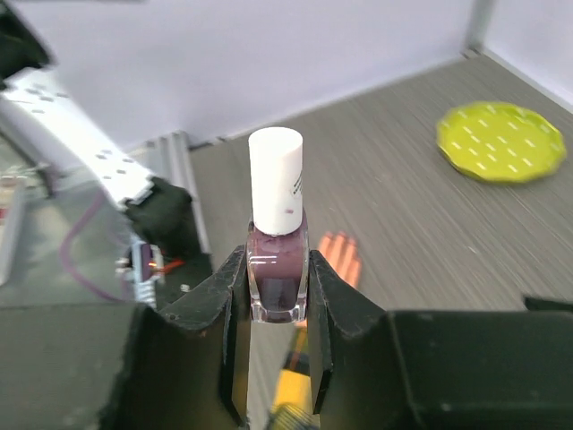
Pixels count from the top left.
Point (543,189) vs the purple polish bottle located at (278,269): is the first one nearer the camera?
no
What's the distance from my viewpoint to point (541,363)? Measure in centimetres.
I'd estimate 3.1 centimetres.
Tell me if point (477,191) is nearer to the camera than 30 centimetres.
no
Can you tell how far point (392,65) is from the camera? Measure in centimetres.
82.8 centimetres from the camera.
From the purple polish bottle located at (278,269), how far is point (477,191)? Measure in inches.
My estimate is 21.9 inches.
